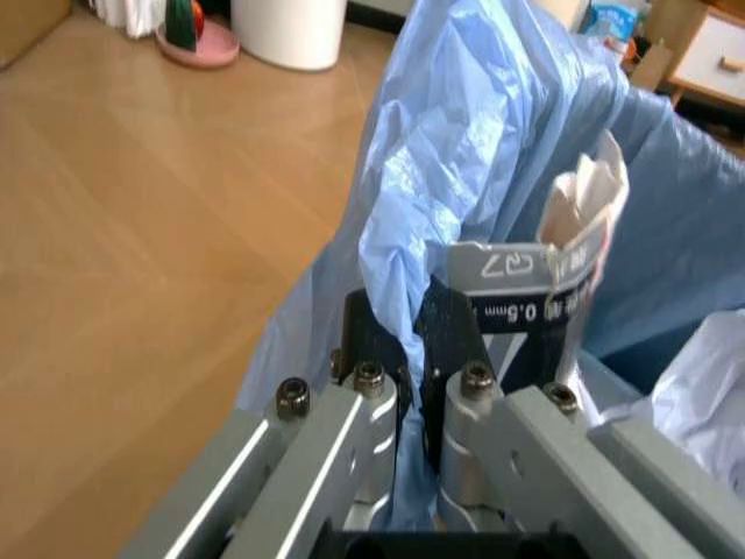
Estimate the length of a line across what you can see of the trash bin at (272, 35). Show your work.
Real span ≈ 30.4 cm
Edges: (236, 35), (340, 35)
Apparent span = 340 - 236 = 104 px
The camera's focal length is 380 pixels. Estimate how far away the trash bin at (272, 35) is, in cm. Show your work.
Depth = focal length * real span / apparent span = 380 * 30.4 / 104 = 111.1 cm
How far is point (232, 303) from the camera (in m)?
0.569
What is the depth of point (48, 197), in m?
0.599
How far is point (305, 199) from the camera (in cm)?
76.0
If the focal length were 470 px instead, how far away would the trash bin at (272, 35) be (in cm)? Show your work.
Depth = focal length * real span / apparent span = 470 * 30.4 / 104 = 137.4 cm
